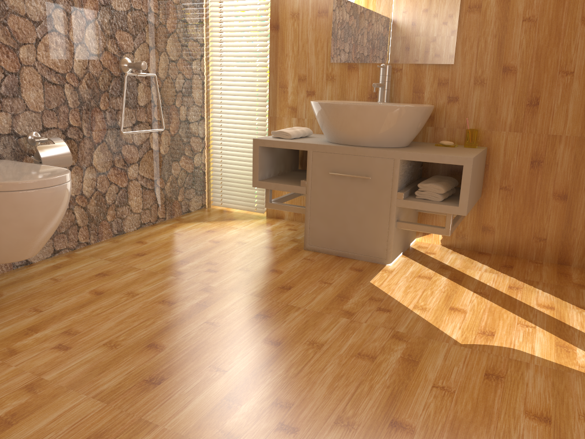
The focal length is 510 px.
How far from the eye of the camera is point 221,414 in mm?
1373

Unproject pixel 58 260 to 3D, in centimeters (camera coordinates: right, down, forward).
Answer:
(-113, 20, 248)

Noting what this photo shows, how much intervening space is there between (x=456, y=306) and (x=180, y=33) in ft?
7.26

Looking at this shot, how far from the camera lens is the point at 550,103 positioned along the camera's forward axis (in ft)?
8.25

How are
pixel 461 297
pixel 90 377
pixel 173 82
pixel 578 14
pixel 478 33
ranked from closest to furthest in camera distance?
1. pixel 90 377
2. pixel 461 297
3. pixel 578 14
4. pixel 478 33
5. pixel 173 82

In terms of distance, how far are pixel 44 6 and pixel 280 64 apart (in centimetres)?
134

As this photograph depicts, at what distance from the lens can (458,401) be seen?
1465 millimetres

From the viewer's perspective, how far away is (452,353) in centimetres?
173

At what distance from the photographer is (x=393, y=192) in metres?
2.46

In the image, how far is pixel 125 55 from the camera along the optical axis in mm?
2707

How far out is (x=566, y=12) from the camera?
240 centimetres

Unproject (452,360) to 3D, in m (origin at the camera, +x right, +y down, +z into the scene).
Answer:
(0.53, 0.46, 1.69)

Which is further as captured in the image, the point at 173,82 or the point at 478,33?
the point at 173,82

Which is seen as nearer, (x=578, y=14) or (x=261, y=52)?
(x=578, y=14)

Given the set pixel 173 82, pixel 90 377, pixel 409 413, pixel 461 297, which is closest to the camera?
pixel 409 413

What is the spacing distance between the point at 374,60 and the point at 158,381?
2.09 m

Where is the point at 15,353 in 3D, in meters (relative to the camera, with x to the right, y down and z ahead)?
(-0.89, 0.43, 1.64)

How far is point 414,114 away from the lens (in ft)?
7.97

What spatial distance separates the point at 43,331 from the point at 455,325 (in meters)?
1.49

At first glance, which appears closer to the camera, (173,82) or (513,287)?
(513,287)

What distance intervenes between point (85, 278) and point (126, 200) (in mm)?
701

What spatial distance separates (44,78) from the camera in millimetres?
2306

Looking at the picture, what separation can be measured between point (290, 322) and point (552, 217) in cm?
156
